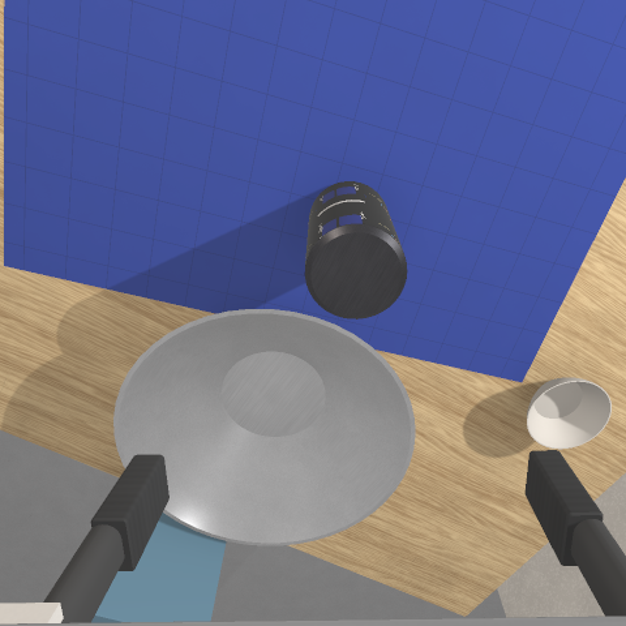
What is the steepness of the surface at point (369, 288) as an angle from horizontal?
0 deg
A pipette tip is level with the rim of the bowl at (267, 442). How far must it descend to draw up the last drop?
0.067 m
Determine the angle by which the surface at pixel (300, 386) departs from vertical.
90 deg
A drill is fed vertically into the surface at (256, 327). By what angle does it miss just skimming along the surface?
48 deg
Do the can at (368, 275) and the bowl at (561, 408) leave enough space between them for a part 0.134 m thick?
yes
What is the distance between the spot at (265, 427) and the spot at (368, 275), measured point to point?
0.257 m
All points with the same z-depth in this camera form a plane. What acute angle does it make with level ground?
27 deg
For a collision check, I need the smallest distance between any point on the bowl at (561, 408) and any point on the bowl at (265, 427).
0.119 m
